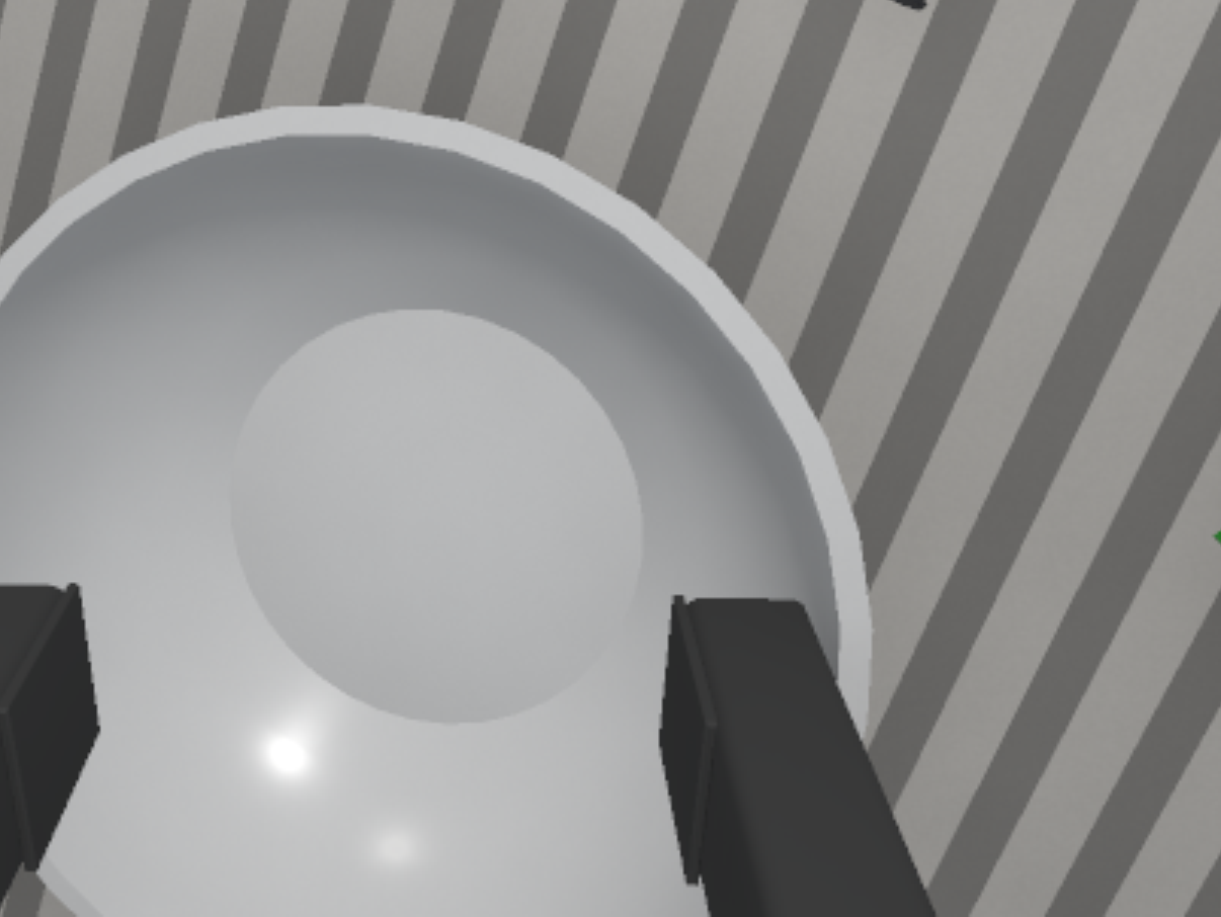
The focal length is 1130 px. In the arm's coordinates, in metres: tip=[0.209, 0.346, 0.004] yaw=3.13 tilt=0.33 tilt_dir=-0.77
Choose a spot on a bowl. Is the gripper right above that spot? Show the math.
Bowl: pixel (375, 514)
Spot straight below the gripper: (473, 537)
Offset right in the image ≈ -0.015 m
Offset up in the image ≈ 0.002 m
Image right, in the arm's axes = (cos(yaw), sin(yaw)) = (cos(3.13), sin(3.13)) = (-1.000, 0.012)
Image up, in the arm's axes = (-sin(yaw), cos(yaw)) = (-0.012, -1.000)
Move = offset right * image right + offset up * image up = -0.015 * (-1.000, 0.012) + 0.002 * (-0.012, -1.000) = (0.015, -0.002) m
Goal = tip + move = (0.209, 0.346) + (0.015, -0.002) = (0.224, 0.344) m
Length of the move = sqrt(0.015^2 + (-0.002)^2) = 0.015 m
Lined up (within 0.02 m)? 0.015 < 0.02, so yes
